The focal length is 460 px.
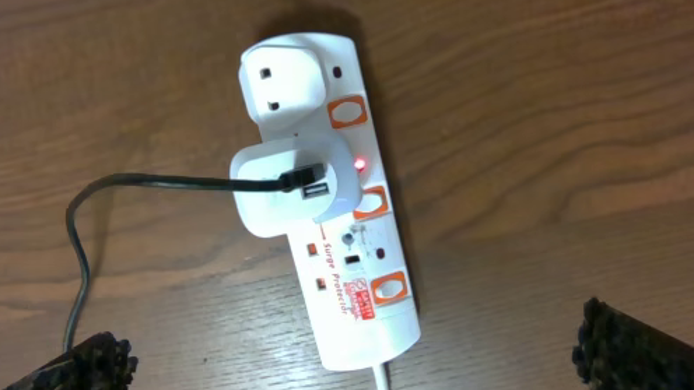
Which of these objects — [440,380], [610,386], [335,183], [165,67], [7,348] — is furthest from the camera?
[7,348]

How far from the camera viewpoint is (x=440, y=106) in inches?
11.17

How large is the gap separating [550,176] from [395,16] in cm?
13.9

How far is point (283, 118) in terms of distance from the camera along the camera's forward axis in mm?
259

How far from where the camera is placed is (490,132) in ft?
0.932

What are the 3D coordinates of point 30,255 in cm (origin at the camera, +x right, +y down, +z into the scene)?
(-23.0, 4.4, 32.0)

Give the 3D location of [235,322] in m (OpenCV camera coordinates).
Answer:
(-0.078, 0.089, 0.317)

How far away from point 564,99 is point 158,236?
0.279m

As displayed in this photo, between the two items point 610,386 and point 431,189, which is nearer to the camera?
point 610,386

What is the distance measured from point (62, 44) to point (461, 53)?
259 mm

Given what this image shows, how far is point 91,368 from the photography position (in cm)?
8.2

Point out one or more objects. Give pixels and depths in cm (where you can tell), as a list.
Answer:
- white adapter [256, 211]: 24.2 cm
- small red light [358, 162]
- socket [358, 283]: 27.7 cm

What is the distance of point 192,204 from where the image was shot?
0.305 meters

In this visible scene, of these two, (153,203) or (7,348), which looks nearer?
(153,203)

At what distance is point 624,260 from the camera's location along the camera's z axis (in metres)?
0.292

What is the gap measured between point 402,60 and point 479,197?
9.9 cm

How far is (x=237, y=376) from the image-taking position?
0.324 m

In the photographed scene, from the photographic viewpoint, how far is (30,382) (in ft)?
0.231
